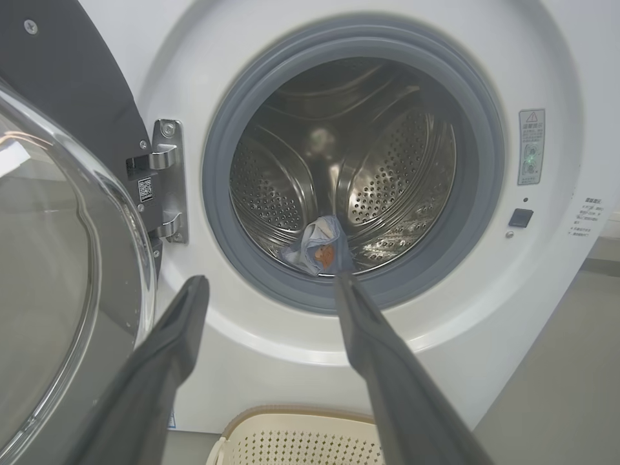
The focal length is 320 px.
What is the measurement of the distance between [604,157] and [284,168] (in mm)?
494

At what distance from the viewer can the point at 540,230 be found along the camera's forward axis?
0.389 metres

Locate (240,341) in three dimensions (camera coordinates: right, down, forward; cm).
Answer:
(-9.4, 14.8, 42.8)

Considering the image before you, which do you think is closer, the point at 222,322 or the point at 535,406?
the point at 222,322

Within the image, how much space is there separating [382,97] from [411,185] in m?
0.203

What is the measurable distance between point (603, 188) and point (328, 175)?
0.438 m

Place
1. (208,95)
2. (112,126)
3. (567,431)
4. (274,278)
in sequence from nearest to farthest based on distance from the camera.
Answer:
1. (112,126)
2. (208,95)
3. (274,278)
4. (567,431)

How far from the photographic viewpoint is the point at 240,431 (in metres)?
0.441

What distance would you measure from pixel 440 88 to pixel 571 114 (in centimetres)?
13.1

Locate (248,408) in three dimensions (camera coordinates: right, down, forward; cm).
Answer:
(-9.4, 27.2, 49.0)

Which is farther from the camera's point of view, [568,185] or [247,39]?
[568,185]

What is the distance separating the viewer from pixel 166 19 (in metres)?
0.252

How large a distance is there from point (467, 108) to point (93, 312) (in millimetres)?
385

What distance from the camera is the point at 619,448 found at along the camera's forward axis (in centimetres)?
64.8

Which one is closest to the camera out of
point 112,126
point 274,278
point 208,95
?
point 112,126

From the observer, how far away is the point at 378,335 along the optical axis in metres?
0.085

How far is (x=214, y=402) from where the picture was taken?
1.577ft

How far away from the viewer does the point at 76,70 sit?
185 mm

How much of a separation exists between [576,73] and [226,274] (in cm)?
41.3

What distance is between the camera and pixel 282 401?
19.13 inches

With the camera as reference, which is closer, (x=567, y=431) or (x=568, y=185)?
(x=568, y=185)

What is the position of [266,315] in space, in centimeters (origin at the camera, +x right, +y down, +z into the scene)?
(-5.9, 11.3, 43.1)

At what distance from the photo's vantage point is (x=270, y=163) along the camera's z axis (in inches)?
26.32
